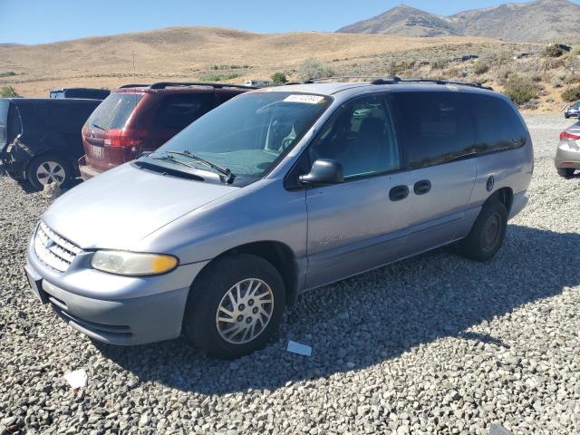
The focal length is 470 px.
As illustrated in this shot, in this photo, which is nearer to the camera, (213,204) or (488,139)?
(213,204)

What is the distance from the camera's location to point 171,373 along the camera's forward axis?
3090 mm

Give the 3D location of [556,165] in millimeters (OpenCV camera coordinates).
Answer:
(5393, -1053, 9414)

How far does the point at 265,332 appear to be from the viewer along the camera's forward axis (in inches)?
132

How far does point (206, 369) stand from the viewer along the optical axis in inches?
124

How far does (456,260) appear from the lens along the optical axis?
16.7ft

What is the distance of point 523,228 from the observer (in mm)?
6301

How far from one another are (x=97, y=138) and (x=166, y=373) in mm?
4419

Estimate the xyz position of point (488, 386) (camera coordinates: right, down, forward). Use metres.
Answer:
(1.28, 1.09, 3.00)

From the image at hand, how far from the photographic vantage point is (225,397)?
2.89m

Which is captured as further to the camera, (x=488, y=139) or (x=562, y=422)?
(x=488, y=139)

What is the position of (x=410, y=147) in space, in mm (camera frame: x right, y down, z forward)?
(1040, -608, 4035)

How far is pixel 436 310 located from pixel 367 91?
76.6 inches

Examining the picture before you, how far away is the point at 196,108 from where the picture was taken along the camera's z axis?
23.0 ft

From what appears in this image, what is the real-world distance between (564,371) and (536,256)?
2431 mm

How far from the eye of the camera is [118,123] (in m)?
6.37

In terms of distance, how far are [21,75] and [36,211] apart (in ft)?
232

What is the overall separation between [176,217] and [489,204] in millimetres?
3547

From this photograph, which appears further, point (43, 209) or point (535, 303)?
point (43, 209)

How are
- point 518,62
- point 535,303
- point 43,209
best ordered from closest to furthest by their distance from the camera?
point 535,303 → point 43,209 → point 518,62

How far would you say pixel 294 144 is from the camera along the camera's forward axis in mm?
3451

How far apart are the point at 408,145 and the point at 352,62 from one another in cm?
5417

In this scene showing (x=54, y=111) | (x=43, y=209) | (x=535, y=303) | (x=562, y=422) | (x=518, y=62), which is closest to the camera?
(x=562, y=422)
